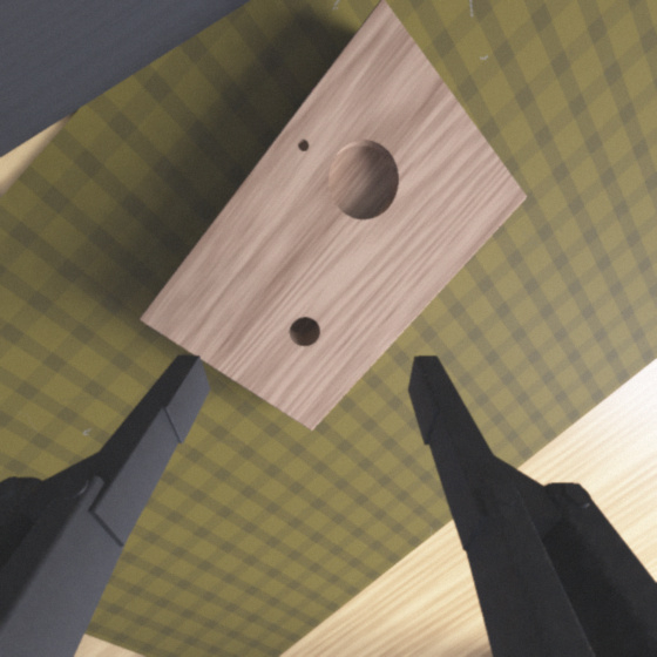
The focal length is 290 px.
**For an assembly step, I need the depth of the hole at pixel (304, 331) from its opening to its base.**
roughly 2.2 cm

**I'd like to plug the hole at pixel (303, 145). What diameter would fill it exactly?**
roughly 0.5 cm

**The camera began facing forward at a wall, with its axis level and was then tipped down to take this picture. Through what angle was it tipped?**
roughly 71 deg

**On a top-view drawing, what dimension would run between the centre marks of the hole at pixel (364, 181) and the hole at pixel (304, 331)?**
roughly 7.7 cm

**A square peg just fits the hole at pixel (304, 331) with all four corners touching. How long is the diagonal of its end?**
roughly 1.6 cm

